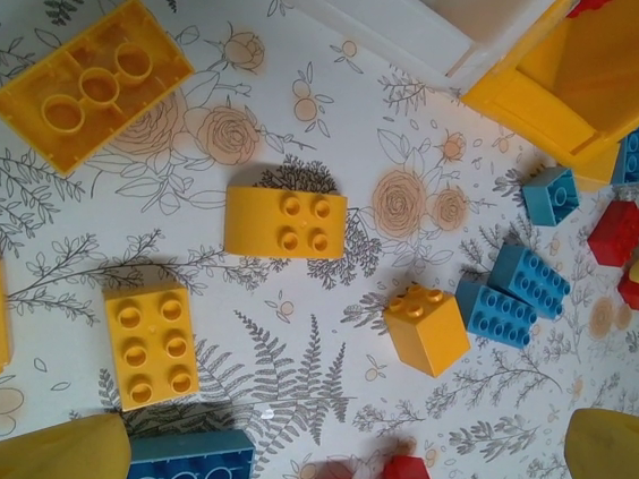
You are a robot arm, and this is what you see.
[request] Please say distance from gripper finger tip until the blue brick at (184, 476). Measure in cm. Tell me briefly.
[reply] 14.1 cm from the fingertips.
[request] Relative to the hand, does the yellow lego at (78, 96) fall on the left or right? Tell me briefly.
[reply] The yellow lego at (78, 96)? left.
[request] Suppose you drive the end effector forward by 20 cm. Would you still come up short of the yellow lego at (78, 96)? Yes or no?
[reply] No
